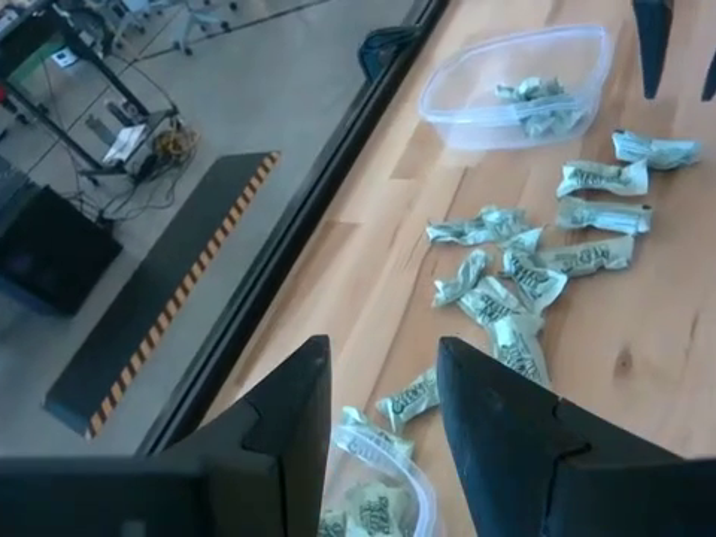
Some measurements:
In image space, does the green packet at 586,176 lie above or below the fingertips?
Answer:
Above
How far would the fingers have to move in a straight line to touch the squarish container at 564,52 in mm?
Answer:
~416 mm
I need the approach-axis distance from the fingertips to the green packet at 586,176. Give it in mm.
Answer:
~240 mm
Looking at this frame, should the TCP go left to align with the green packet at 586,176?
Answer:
No
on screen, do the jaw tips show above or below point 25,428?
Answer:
Above
